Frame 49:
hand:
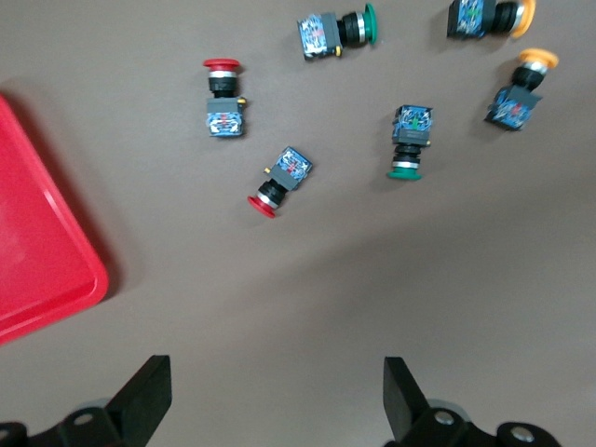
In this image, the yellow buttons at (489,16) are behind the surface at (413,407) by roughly 25 cm.
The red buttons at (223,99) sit 37 cm from the camera.
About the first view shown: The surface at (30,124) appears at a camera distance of 40 cm.
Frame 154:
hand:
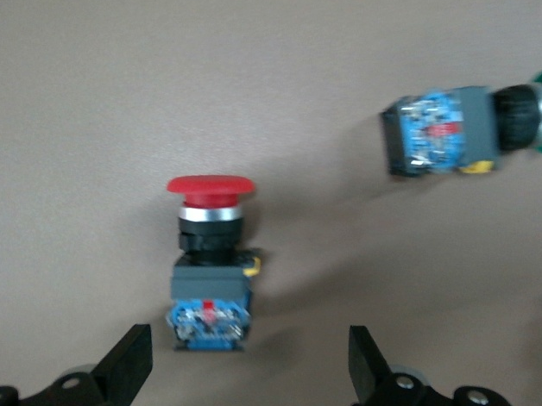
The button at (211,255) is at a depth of 15 cm.
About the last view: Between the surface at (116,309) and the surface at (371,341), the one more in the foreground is the surface at (371,341).
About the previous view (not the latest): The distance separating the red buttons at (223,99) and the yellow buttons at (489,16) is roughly 29 cm.
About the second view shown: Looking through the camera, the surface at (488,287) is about 18 cm away.
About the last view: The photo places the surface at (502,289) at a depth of 18 cm.
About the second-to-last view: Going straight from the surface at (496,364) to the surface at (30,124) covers 65 cm.
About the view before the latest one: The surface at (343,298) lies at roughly 46 cm from the camera.
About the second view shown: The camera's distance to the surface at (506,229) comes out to 17 cm.
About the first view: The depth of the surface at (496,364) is 48 cm.
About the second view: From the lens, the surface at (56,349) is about 18 cm away.
